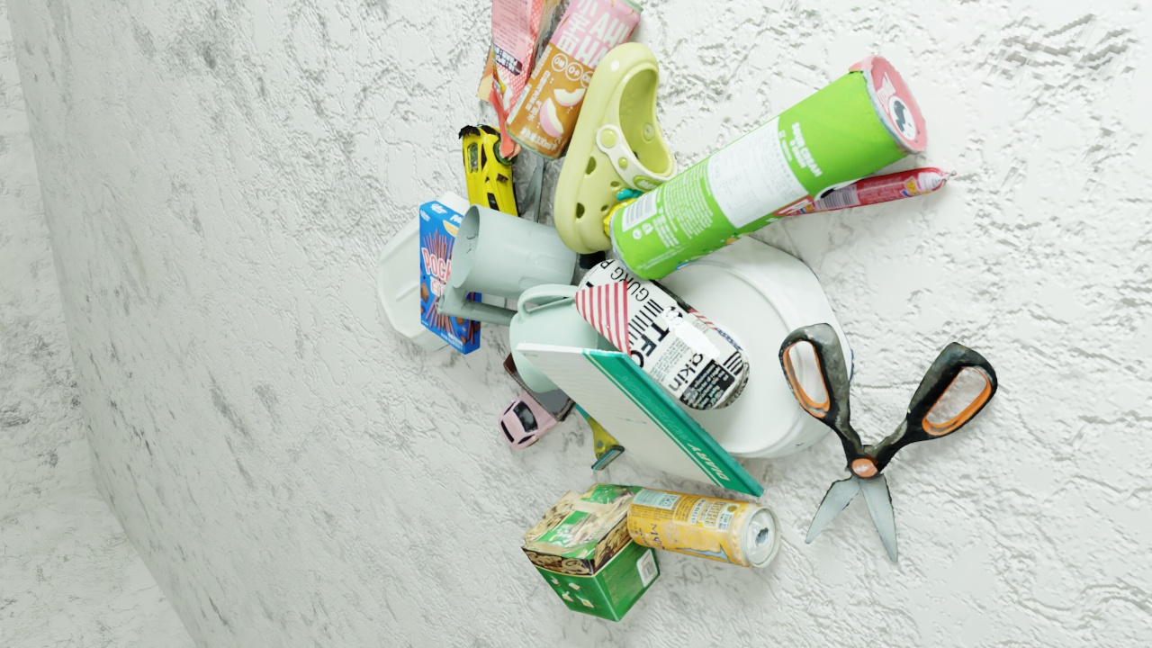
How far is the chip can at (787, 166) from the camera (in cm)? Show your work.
Opposite edges: (618, 259), (912, 94)
True size across the view ≈ 25.0 cm
Size in pixels = √((912 - 618)² + (259 - 94)²) = 337 px
Focal length ≈ 830 px
Distance = focal length × true size / size in pixels = 830 × 25.0 / 337 = 61.6 cm
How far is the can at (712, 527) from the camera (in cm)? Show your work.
Opposite edges: (628, 513), (780, 540)
True size across the view ≈ 14.7 cm
Size in pixels = √((780 - 628)² + (540 - 513)²) = 154 px
Distance = focal length × true size / size in pixels = 830 × 14.7 / 154 = 79.2 cm
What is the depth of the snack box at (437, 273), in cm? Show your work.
Opposite edges: (446, 205), (451, 346)
True size across the view ≈ 15.8 cm
Size in pixels = √((451 - 446)² + (346 - 205)²) = 141 px
Distance = focal length × true size / size in pixels = 830 × 15.8 / 141 = 93.0 cm
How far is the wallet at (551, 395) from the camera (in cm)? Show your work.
Opposite edges: (543, 298), (556, 421)
True size across the view ≈ 13.1 cm
Size in pixels = √((556 - 543)² + (421 - 298)²) = 124 px
Distance = focal length × true size / size in pixels = 830 × 13.1 / 124 = 87.7 cm
